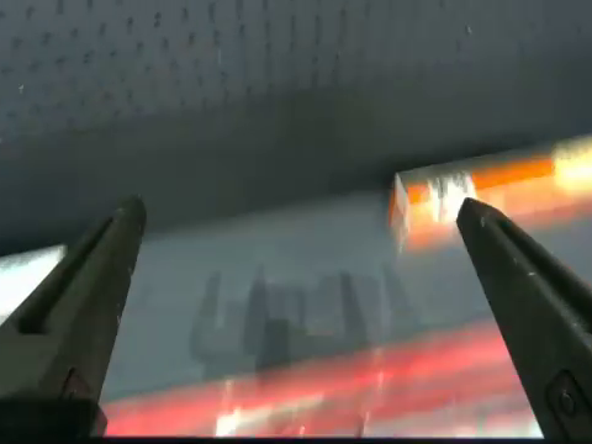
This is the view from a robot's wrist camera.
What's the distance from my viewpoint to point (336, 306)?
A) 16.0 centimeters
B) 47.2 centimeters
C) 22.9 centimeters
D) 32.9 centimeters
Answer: D)
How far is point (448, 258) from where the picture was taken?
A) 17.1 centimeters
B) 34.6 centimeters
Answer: B)
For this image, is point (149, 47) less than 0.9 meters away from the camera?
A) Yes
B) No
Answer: A)
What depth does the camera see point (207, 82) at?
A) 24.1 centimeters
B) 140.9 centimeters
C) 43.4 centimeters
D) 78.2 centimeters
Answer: C)
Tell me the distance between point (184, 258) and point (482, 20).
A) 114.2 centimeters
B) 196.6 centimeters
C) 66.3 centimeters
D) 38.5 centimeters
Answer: D)
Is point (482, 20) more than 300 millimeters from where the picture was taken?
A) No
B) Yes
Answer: B)
